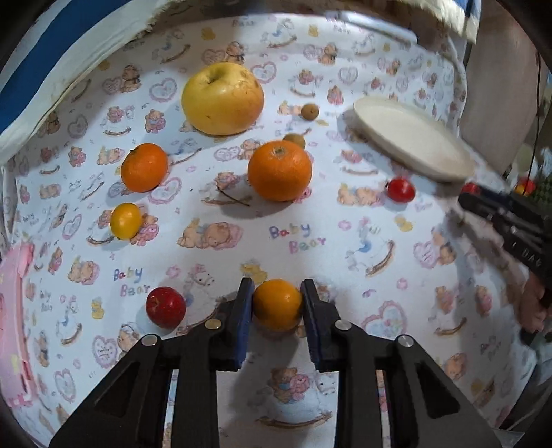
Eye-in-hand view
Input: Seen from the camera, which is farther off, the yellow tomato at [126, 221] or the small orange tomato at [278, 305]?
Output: The yellow tomato
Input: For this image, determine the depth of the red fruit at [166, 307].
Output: 10.4 centimeters
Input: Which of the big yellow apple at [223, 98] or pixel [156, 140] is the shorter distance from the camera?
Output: The big yellow apple at [223, 98]
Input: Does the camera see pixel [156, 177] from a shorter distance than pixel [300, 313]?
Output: No
